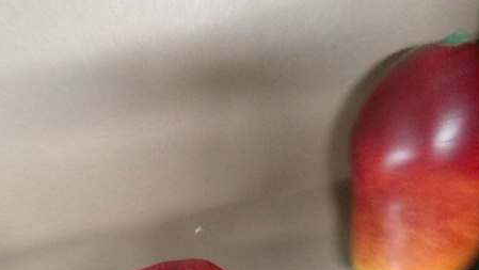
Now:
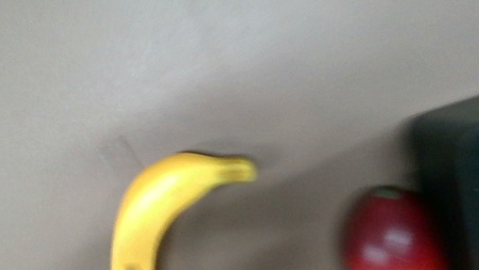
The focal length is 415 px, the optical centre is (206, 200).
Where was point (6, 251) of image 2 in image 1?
out of view
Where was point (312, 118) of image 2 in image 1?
out of view
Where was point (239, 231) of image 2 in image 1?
[194, 81]
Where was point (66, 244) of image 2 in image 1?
out of view
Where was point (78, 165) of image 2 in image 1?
out of view
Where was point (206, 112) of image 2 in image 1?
out of view
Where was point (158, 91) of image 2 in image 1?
out of view
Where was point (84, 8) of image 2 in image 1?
out of view
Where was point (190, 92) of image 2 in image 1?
out of view
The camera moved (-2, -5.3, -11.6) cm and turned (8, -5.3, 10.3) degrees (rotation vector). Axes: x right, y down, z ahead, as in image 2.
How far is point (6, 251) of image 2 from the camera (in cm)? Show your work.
Match in image 1: out of view, so can't triangulate
Estimated depth ≈ 33.3 cm
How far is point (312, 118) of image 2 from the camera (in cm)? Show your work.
Match in image 1: out of view, so can't triangulate
Estimated depth ≈ 29.5 cm
